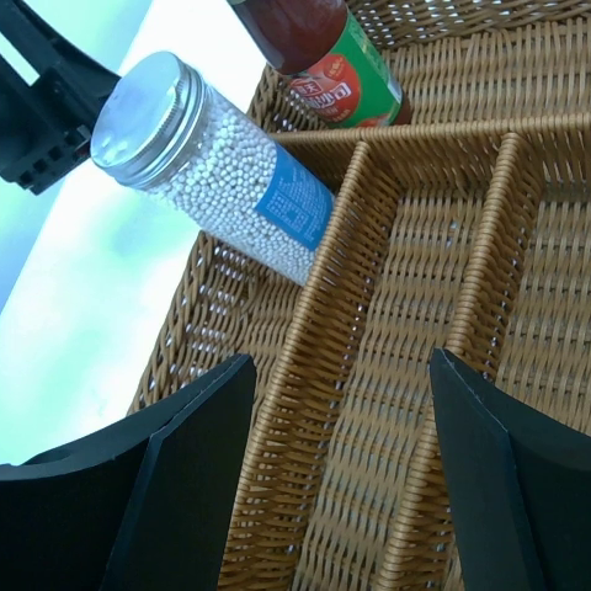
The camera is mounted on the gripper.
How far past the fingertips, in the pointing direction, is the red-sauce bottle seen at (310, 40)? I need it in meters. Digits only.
0.183
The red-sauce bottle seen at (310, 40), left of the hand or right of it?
left
